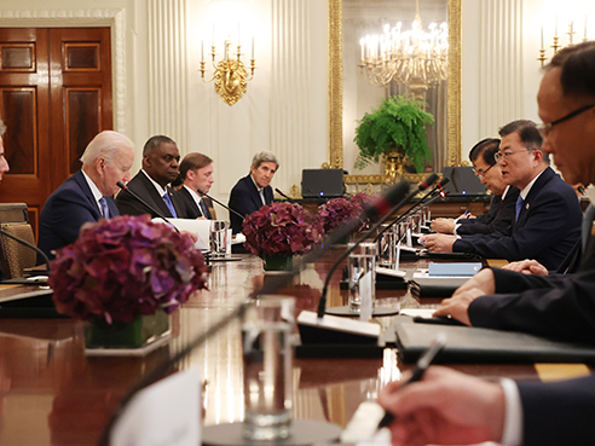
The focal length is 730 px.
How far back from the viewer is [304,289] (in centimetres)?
227

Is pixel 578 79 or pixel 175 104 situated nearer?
pixel 578 79

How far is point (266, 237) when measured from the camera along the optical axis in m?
2.78

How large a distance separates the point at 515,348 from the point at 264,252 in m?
1.70

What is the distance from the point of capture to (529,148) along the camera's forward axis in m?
3.58

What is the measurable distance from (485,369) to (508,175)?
263cm

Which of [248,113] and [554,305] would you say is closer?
[554,305]

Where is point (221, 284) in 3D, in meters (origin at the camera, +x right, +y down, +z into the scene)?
(-0.25, 0.21, 2.46)

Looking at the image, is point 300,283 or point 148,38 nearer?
point 300,283

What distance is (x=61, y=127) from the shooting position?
715 cm

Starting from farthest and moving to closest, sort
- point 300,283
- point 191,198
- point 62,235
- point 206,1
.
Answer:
1. point 206,1
2. point 191,198
3. point 62,235
4. point 300,283

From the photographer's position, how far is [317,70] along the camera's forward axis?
7.05 meters

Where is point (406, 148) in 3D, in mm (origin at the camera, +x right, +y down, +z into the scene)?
(1022, -701, 6860)

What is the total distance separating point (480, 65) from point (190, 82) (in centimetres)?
277

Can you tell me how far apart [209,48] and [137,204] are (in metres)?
2.94

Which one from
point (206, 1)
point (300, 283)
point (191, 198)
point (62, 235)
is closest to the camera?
point (300, 283)

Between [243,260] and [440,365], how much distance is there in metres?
2.32

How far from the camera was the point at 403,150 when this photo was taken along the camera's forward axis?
22.7ft

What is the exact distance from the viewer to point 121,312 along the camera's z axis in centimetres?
125

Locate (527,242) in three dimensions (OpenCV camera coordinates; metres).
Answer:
(1.03, 0.09, 3.29)

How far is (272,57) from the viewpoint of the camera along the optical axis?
7.00 m

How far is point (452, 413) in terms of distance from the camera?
0.71 m

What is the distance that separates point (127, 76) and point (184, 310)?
5.59 m
